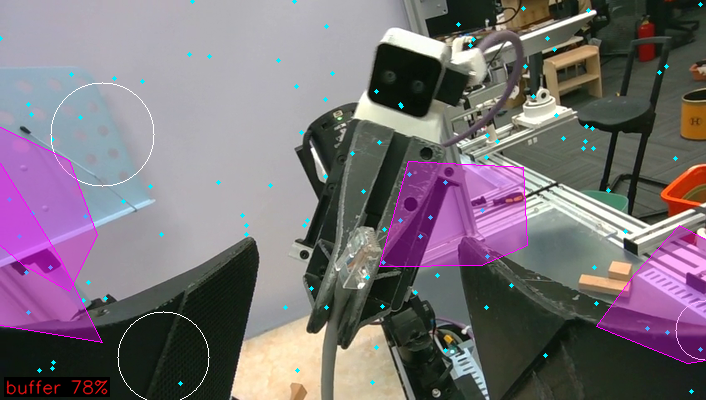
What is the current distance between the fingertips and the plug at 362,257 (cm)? About 2.0 centimetres straight-line.
